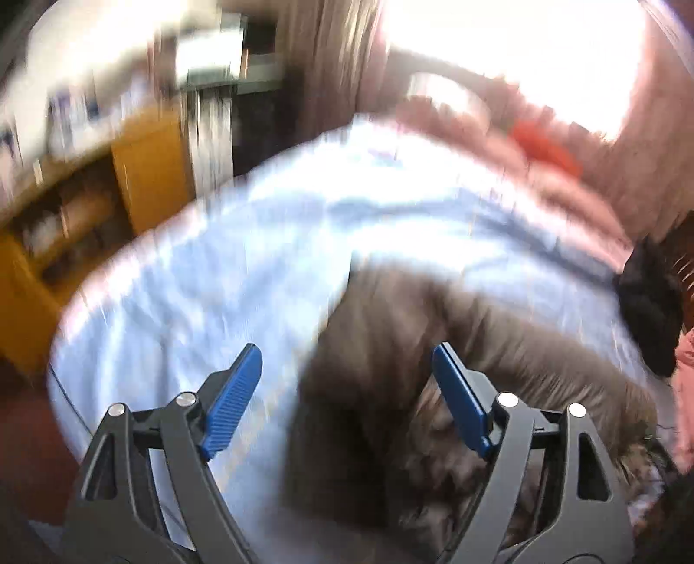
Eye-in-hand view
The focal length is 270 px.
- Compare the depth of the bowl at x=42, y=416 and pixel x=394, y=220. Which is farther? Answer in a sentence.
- The camera can't see the bowl from here.
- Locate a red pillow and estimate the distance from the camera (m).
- x=547, y=148, 0.954 meters
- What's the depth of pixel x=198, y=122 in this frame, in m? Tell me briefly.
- Maybe 0.931 meters.
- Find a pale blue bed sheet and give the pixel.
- x=217, y=282
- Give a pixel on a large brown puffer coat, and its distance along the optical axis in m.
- x=525, y=363, 0.187 meters
